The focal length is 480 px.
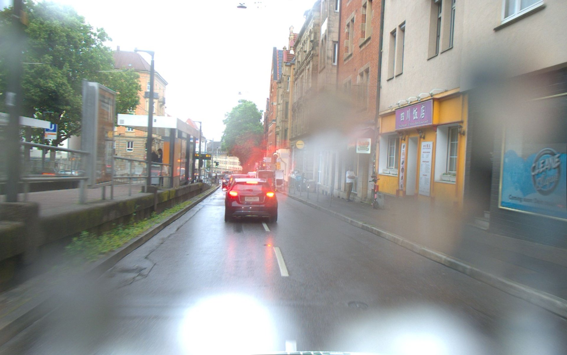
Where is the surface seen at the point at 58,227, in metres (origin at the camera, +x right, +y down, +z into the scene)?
(-3.15, 0.68, 6.52)

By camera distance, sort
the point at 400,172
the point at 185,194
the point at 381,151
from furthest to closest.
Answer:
the point at 185,194, the point at 381,151, the point at 400,172

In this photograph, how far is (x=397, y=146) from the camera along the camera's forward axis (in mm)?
20436

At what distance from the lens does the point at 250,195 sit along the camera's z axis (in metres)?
15.2

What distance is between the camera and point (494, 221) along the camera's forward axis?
461 inches

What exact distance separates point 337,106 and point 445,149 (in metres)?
16.8

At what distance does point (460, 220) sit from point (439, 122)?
331 centimetres

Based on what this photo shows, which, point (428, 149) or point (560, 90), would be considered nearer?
point (560, 90)

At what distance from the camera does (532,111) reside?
1169cm

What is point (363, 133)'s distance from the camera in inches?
880

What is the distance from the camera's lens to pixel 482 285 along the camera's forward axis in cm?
717

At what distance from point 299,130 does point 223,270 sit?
146ft

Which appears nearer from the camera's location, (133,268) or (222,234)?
(133,268)

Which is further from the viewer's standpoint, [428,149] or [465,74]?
[428,149]

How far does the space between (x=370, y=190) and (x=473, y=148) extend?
10.4 m

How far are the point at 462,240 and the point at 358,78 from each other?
1670cm

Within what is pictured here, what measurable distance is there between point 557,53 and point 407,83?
364 inches

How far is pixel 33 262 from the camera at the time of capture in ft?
18.8

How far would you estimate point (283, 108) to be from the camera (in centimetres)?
6246

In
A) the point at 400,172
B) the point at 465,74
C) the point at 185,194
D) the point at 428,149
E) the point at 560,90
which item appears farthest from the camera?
the point at 185,194

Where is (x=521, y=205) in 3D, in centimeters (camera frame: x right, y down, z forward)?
(524, 66, 1069)

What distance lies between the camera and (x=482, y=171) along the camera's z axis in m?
13.0

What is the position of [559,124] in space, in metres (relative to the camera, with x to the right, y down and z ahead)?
(6.71, -1.19, 11.77)
